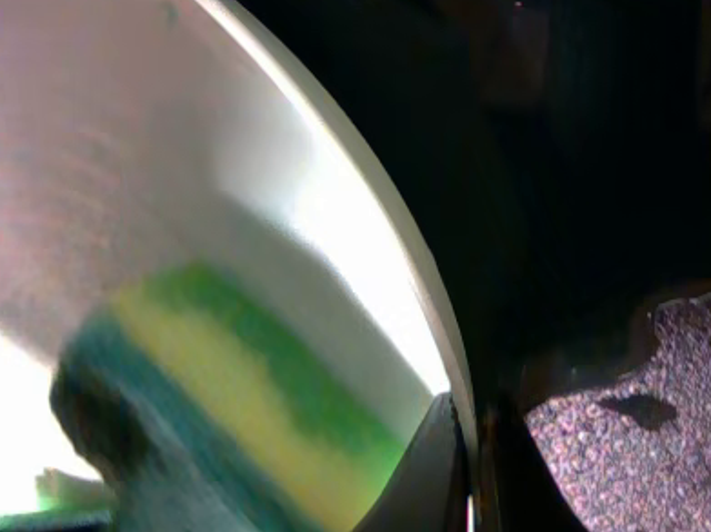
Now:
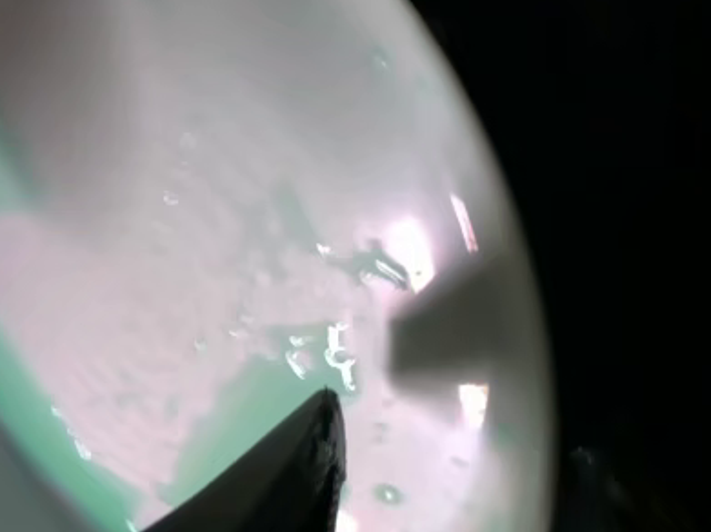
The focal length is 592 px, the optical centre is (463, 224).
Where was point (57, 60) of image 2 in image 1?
out of view
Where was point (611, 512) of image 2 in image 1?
on the gripper
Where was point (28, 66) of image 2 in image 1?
out of view
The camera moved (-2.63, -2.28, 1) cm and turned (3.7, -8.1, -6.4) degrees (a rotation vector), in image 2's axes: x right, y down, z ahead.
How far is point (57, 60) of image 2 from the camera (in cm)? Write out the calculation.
Same point in image 1: out of view, so can't triangulate
Depth by eye ≈ 11.2 cm
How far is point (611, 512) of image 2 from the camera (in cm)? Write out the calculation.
Same point in image 1: it moves with the camera, so can't triangulate
Depth by eye ≈ 8.7 cm
